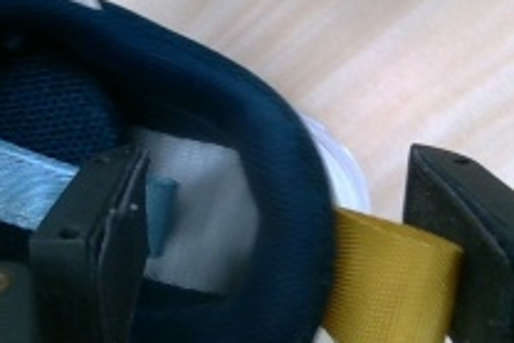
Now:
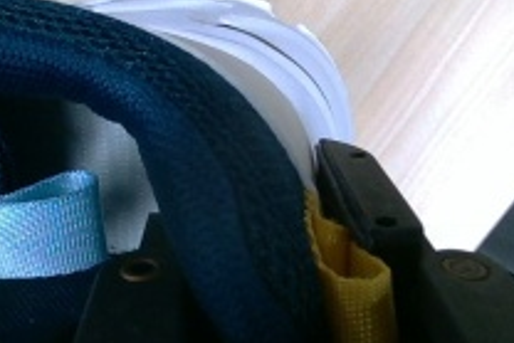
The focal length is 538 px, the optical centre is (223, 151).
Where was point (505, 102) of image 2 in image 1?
out of view
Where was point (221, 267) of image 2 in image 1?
moved
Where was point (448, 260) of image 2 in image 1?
on the gripper
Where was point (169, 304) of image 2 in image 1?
on the gripper
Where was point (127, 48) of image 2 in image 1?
moved
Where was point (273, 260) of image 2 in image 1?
moved
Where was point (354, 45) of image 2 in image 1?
hidden
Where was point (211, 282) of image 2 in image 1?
moved
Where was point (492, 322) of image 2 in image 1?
on the gripper
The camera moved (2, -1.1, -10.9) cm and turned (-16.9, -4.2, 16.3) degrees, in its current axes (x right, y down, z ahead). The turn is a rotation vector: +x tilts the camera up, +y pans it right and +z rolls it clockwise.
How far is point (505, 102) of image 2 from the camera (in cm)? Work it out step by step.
Match in image 1: out of view, so can't triangulate
Depth by eye ≈ 29.2 cm
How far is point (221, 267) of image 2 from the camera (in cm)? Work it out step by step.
Match in image 1: it moved, so can't triangulate
Depth by eye ≈ 7.0 cm
